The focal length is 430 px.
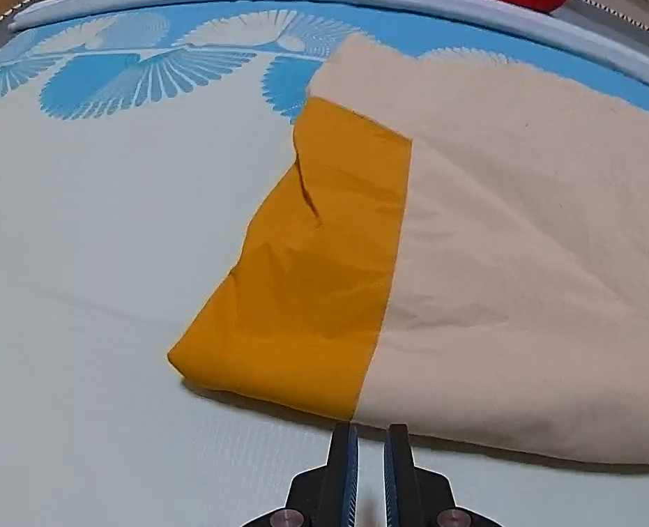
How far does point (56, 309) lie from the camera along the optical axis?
220 millimetres

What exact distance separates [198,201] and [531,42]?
1.894 feet

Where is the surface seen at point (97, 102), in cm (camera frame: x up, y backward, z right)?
(16.7, -36.7, -22.9)

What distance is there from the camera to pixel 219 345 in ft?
0.60

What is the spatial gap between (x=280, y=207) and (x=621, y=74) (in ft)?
2.23

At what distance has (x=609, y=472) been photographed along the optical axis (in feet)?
0.54

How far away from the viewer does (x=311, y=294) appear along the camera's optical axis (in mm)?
199

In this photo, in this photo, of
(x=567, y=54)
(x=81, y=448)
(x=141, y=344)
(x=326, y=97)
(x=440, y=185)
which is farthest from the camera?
(x=567, y=54)

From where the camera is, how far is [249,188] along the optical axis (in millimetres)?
286

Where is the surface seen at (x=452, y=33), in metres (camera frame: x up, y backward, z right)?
(0.326, -0.519, 0.164)

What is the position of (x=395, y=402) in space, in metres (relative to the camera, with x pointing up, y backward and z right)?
(-0.058, -0.173, 0.030)

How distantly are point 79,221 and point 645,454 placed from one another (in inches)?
14.58

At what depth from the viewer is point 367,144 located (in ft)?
0.93

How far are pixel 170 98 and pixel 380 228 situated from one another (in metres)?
0.26

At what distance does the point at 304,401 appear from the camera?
0.577 ft

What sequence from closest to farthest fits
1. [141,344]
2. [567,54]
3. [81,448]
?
[81,448] < [141,344] < [567,54]

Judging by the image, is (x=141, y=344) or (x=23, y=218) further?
(x=23, y=218)

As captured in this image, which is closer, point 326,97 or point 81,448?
point 81,448

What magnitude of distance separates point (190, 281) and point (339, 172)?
4.26 inches

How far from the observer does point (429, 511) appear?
0.08 m

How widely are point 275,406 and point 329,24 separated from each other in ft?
1.59

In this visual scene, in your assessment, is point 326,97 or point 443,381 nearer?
point 443,381

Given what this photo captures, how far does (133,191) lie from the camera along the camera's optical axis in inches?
11.13
